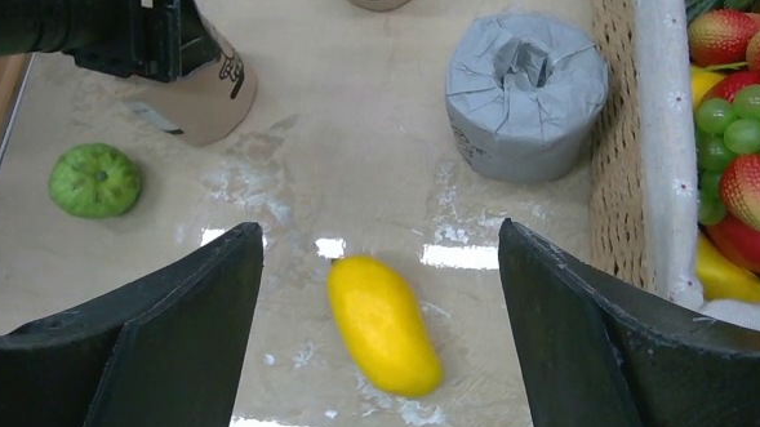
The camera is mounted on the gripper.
Vertical direction of the grey-wrapped roll @ (525, 89) from the yellow fruit @ (374, 305) in the frame: up
In the photo, the yellow fruit @ (374, 305) appears, relative to the grey-wrapped roll @ (525, 89), more to the left.
